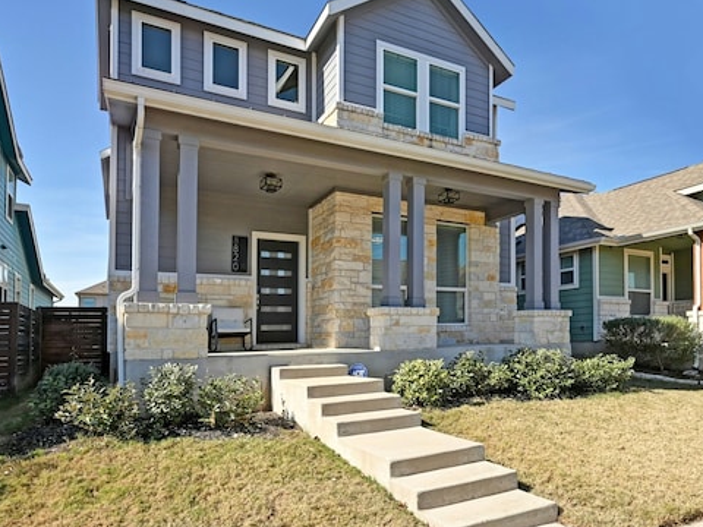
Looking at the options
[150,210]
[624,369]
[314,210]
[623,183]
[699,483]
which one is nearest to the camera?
[699,483]

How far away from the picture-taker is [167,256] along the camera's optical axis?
824 centimetres

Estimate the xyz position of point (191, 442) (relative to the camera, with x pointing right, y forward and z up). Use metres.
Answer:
(-1.47, 4.68, -1.64)

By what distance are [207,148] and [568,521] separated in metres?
5.64

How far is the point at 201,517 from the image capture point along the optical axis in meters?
3.52

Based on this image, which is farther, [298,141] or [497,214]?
[497,214]

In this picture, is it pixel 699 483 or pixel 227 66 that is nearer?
pixel 699 483

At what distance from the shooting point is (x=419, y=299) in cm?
758

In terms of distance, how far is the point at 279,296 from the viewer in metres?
9.22

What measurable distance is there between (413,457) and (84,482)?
257 centimetres

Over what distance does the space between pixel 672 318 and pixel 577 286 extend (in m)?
2.90

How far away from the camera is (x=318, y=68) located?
367 inches

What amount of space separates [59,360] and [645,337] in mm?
11940

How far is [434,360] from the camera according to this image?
691 cm

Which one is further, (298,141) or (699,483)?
(298,141)

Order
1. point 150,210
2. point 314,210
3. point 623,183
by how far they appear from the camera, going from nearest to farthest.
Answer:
point 150,210
point 314,210
point 623,183

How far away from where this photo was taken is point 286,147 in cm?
683

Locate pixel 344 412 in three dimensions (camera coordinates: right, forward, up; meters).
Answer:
(-0.06, 5.34, -1.56)

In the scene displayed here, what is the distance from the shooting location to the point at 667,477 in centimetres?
449

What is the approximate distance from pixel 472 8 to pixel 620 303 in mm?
8605

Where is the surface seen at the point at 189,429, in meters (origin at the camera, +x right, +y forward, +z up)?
(-1.60, 5.05, -1.64)

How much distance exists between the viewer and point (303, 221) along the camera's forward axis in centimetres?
954

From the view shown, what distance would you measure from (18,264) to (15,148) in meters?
4.18
